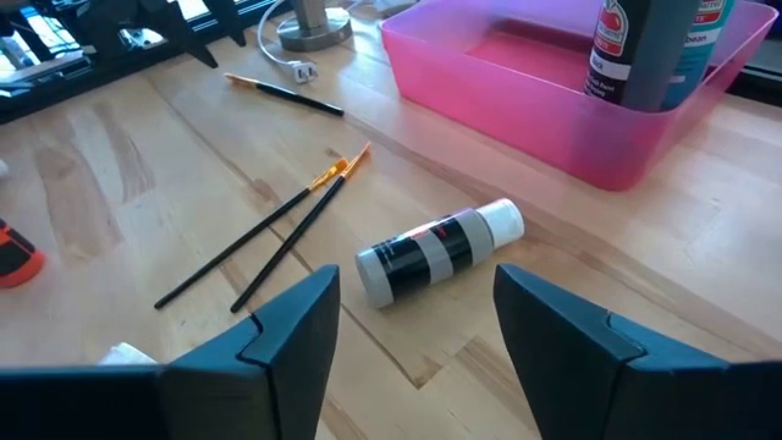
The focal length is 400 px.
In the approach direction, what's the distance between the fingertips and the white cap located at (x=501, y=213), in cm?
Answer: about 12.6 cm
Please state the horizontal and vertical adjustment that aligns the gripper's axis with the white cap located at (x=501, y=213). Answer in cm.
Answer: right 5.6 cm, down 2.6 cm
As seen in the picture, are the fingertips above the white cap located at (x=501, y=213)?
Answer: no
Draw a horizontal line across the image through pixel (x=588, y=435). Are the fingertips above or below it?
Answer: above
